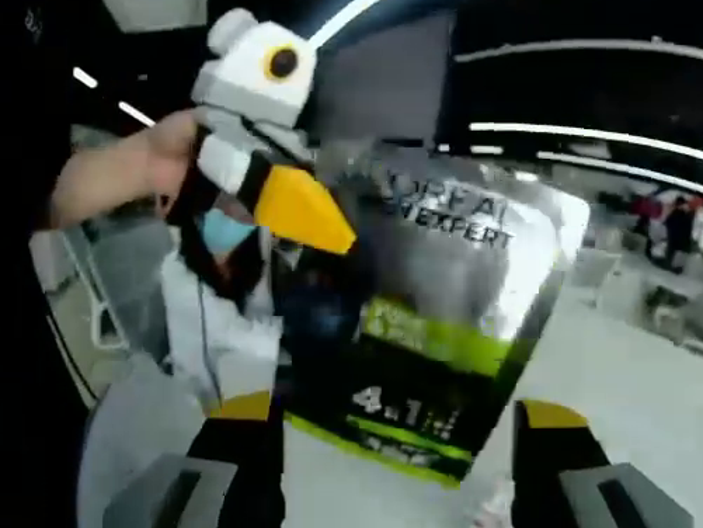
whether the surface at (188, 313) is farther from the viewer than the surface at (481, 138)
Yes or no?
No.
how far away is the surface at (623, 308) from the camera in this shot
1537mm.
Depth reading at the surface at (309, 204)?
121mm.
Range to the surface at (472, 215)?
104mm.
between the surface at (515, 48) and the surface at (357, 63) which is further from camera
The surface at (515, 48).
need distance the surface at (309, 204) to the surface at (188, 313)
593mm.
